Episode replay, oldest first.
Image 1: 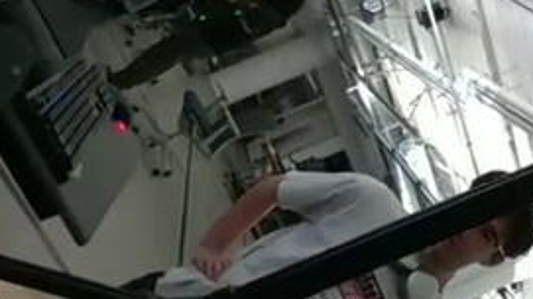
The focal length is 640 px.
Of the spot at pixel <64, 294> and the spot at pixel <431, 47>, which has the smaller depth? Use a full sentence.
Weighing the spot at pixel <64, 294> against the spot at pixel <431, 47> for camera distance, the nearer is the spot at pixel <64, 294>.

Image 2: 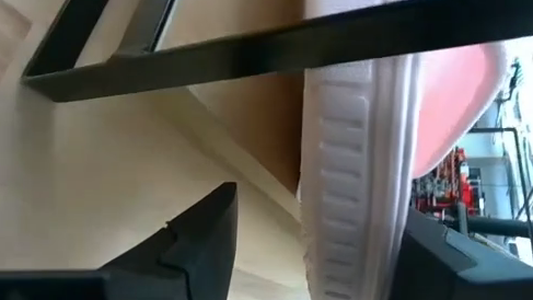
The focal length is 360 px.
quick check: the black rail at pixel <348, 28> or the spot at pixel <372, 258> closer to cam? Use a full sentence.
Comparing the black rail at pixel <348, 28> and the spot at pixel <372, 258>, the smaller distance from the camera belongs to the black rail at pixel <348, 28>.

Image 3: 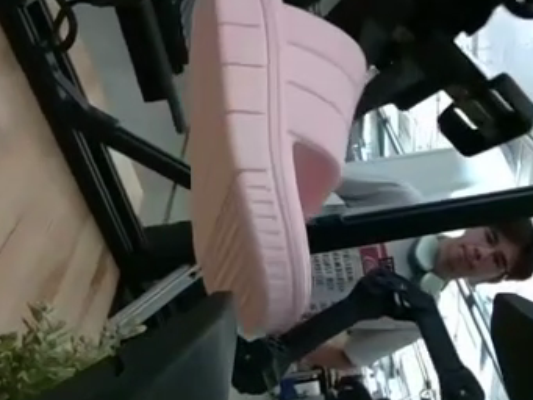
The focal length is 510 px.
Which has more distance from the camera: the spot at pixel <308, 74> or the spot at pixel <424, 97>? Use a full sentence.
As for the spot at pixel <424, 97> and the spot at pixel <308, 74>, the farther away is the spot at pixel <424, 97>.

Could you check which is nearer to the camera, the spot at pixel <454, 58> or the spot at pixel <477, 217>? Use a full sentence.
Looking at the spot at pixel <454, 58> and the spot at pixel <477, 217>, what sits nearer the lens is the spot at pixel <454, 58>.

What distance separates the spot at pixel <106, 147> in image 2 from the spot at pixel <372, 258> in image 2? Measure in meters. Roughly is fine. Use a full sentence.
The distance of the spot at pixel <106, 147> in image 2 from the spot at pixel <372, 258> in image 2 is about 0.1m.

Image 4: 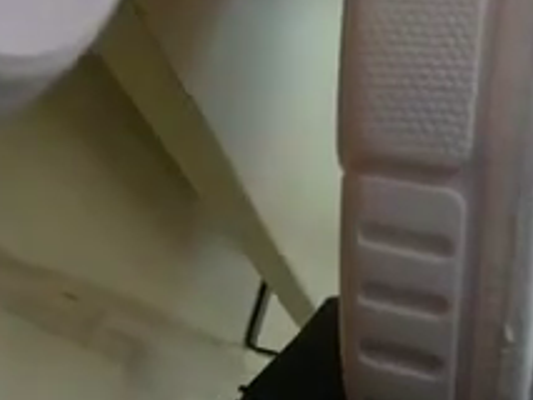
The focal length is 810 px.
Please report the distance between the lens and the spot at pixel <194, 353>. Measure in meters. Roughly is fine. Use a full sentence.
The spot at pixel <194, 353> has a depth from the camera of 0.3m.

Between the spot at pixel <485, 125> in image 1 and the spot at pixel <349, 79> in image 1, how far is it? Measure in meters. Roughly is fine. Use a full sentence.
The distance separating the spot at pixel <349, 79> in image 1 and the spot at pixel <485, 125> in image 1 is roughly 1.2m.

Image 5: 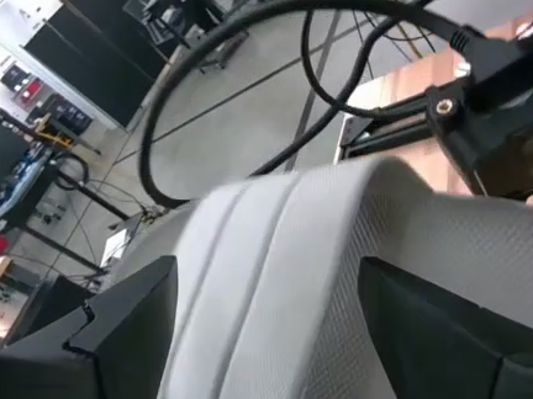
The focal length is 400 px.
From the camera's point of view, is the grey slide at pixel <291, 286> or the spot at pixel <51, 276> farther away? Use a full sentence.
Given the spot at pixel <51, 276> and the grey slide at pixel <291, 286>, the farther one from the lens is the spot at pixel <51, 276>.

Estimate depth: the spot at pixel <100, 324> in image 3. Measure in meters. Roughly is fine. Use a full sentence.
In camera coordinates, the spot at pixel <100, 324> in image 3 has a depth of 0.6m.

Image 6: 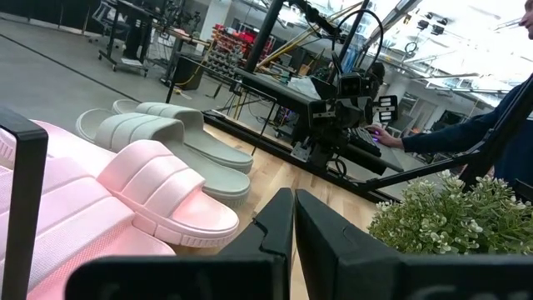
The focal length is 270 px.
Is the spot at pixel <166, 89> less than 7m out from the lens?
yes

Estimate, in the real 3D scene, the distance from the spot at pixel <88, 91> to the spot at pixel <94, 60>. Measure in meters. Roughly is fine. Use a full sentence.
In the real scene, the spot at pixel <88, 91> and the spot at pixel <94, 60> are separated by 0.9m, point to point.

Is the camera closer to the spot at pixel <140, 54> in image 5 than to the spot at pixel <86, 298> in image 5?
no

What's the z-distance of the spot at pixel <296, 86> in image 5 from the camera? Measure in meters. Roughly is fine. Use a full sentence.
From the lens, the spot at pixel <296, 86> in image 5 is about 2.8m away.

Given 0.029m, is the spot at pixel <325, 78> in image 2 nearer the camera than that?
no

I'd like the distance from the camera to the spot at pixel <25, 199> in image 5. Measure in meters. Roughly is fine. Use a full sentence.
The z-distance from the camera to the spot at pixel <25, 199> in image 5 is 2.5m.

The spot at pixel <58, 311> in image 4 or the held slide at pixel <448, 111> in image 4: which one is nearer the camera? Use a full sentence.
From the camera's viewpoint, the closer of the spot at pixel <58, 311> in image 4 and the held slide at pixel <448, 111> in image 4 is the held slide at pixel <448, 111> in image 4.

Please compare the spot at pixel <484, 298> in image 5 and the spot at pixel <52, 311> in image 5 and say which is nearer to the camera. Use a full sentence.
The spot at pixel <484, 298> in image 5 and the spot at pixel <52, 311> in image 5 differ in depth, and the closer of them is the spot at pixel <484, 298> in image 5.

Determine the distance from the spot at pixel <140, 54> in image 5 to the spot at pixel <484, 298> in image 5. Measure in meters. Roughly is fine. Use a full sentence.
The estimated distance from the spot at pixel <484, 298> in image 5 to the spot at pixel <140, 54> in image 5 is 5.7m.

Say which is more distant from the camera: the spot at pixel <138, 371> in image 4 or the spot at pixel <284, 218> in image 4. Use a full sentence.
For the spot at pixel <138, 371> in image 4 versus the spot at pixel <284, 218> in image 4, the deeper object is the spot at pixel <138, 371> in image 4.

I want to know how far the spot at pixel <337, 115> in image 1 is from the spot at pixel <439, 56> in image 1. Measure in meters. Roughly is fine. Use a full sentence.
The distance separating the spot at pixel <337, 115> in image 1 and the spot at pixel <439, 56> in image 1 is roughly 1.0m.

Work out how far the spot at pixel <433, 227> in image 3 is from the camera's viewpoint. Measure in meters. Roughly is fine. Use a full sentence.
Along the camera's viewing axis, the spot at pixel <433, 227> in image 3 is 0.6m out.

